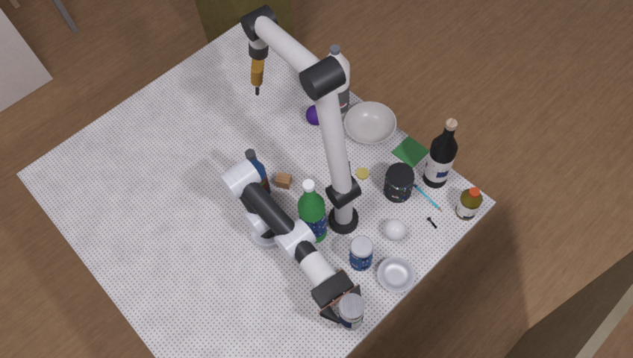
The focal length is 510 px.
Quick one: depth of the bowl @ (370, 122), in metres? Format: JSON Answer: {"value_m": 1.75}
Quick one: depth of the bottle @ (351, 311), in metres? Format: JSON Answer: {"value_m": 1.22}
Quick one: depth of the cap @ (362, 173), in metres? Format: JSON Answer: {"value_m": 1.64}
